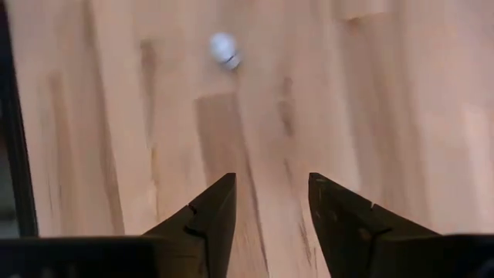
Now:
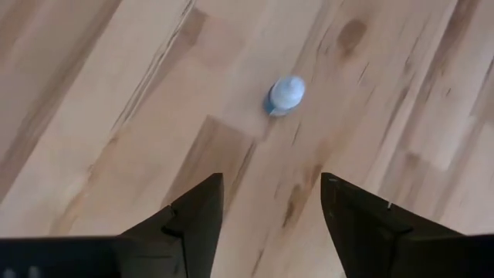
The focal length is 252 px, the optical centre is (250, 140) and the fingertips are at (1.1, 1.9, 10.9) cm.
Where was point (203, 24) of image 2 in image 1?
[153, 47]
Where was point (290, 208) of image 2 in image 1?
[286, 121]
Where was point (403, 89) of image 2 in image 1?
out of view
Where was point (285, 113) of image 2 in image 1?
[237, 62]
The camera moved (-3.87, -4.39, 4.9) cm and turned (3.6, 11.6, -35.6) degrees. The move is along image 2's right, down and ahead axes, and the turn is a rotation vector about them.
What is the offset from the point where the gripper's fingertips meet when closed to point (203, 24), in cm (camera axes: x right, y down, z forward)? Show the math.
In image 1: (153, 47)
Lens distortion: small
With the camera's turn undone = (153, 47) rotated by (-3.6, -11.6, 35.6) degrees = (171, 1)
Shift in x = 171 - 203 = -32 px
Pixels from centre = 171 - 250 = -79 px
Depth = (focal length * move right - pixels from centre * move ahead) / shift = (252 * (-3.87) - (-79) * 4.9) / (-32) = (-975.24 - (-387.1)) / (-32) = -588.14 / (-32) = 18.4 cm
Right of the camera = (x - centre x) * depth / focal length = (203 - 250) * 18.4 / 252 = -3.4 cm
Down from the camera = (y - centre y) * depth / focal length = (24 - 140) * 18.4 / 252 = -8.5 cm
Offset = (right, down, depth) - fingertips = (-3.4, -8.5, 18.4) - (1.1, 1.9, 10.9) = (-4.5, -10.4, 7.5) cm
If I closed now, would that point be between the fingertips? no
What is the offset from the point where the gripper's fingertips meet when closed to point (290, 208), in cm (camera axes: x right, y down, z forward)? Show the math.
In image 1: (286, 121)
Lens distortion: small
With the camera's turn undone = (286, 121) rotated by (-3.6, -11.6, 35.6) degrees = (237, 145)
Shift in y = 145 - 208 = -63 px
Pixels from centre = 145 - 140 = 5 px
Depth = (focal length * move down - pixels from centre * move ahead) / shift = (252 * (-4.39) - 5 * 4.9) / (-63) = (-1106.28 - 24.5) / (-63) = -1130.78 / (-63) = 17.9 cm
Right of the camera = (x - centre x) * depth / focal length = (290 - 250) * 17.9 / 252 = 2.8 cm
Down from the camera = (y - centre y) * depth / focal length = (208 - 140) * 17.9 / 252 = 4.8 cm
Offset = (right, down, depth) - fingertips = (2.8, 4.8, 17.9) - (1.1, 1.9, 10.9) = (1.7, 2.9, 7.0) cm
If I closed now, would that point be between the fingertips? no
